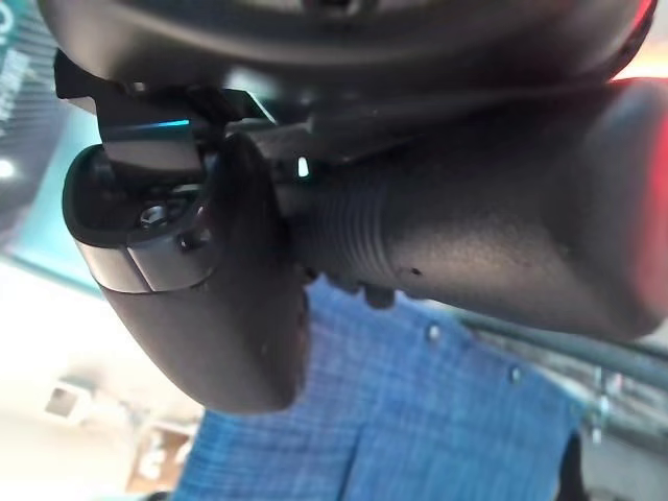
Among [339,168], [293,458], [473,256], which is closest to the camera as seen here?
[473,256]

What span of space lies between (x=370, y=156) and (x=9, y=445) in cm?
225.1

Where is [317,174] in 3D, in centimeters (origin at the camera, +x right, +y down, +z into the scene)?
(-0.4, -2.1, 7.7)

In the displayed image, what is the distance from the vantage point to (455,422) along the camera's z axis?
275 mm

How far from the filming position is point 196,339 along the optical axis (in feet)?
0.227

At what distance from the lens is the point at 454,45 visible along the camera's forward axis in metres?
0.042

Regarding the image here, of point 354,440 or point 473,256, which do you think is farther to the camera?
point 354,440

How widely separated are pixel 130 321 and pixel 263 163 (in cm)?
4.4

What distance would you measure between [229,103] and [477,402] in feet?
1.039

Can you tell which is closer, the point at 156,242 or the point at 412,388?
the point at 156,242

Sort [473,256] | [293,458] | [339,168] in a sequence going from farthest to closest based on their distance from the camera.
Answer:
[293,458] → [339,168] → [473,256]

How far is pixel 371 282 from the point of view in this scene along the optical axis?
70 mm

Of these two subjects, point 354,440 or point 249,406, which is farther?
point 354,440

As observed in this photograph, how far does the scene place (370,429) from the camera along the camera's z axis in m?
0.236

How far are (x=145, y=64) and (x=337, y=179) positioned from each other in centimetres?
3.9

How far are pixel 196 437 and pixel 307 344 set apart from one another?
0.402 feet

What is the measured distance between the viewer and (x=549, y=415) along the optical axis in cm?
33.8

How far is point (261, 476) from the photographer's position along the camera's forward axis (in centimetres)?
18.9

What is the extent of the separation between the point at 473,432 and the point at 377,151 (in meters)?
0.305

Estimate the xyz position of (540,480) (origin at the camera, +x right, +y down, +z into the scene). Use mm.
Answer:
(216, 229, 327)

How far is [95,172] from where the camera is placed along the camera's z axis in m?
0.060

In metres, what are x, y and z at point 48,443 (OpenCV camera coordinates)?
(-1.424, 0.919, 1.570)

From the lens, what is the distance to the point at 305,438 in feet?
0.684
